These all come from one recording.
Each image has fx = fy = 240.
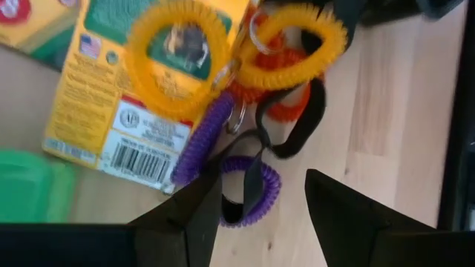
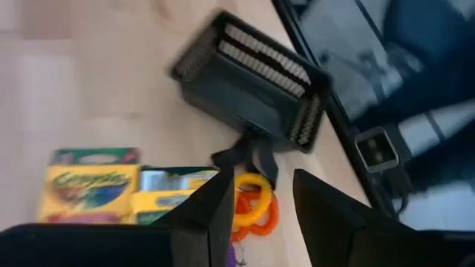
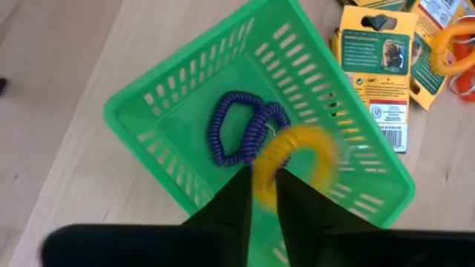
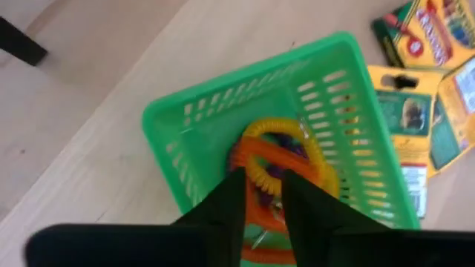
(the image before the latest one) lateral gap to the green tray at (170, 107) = Left: 2 in.
